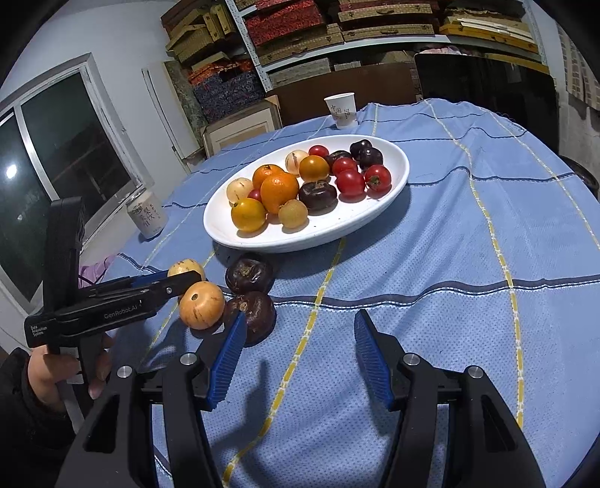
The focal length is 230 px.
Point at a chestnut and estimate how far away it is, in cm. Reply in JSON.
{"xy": [251, 273], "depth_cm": 18.9}
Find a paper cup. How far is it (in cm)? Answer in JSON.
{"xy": [342, 106], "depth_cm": 44.1}
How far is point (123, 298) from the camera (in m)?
0.12
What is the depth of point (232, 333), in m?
0.10
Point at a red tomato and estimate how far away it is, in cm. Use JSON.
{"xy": [348, 182], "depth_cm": 23.0}
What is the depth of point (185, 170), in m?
1.45
